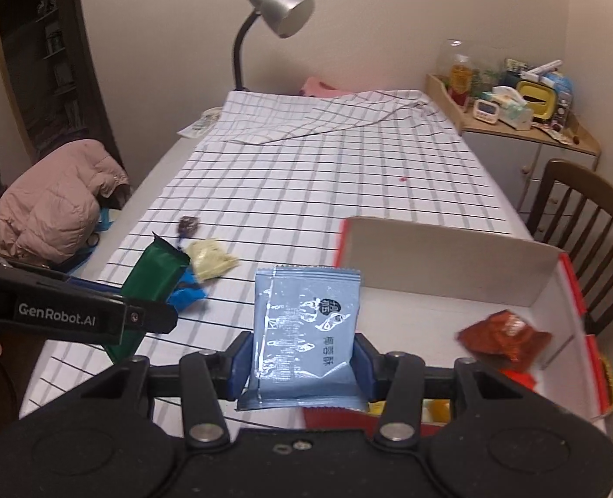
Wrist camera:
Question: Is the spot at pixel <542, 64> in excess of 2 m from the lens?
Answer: no

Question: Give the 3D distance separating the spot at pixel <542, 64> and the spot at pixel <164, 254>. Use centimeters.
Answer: 142.0 cm

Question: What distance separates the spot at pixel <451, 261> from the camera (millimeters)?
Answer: 365 mm

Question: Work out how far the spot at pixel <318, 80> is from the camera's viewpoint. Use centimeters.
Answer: 104.8 cm

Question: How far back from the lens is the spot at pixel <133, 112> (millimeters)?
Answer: 1116 mm

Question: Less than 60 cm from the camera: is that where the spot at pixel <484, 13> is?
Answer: no

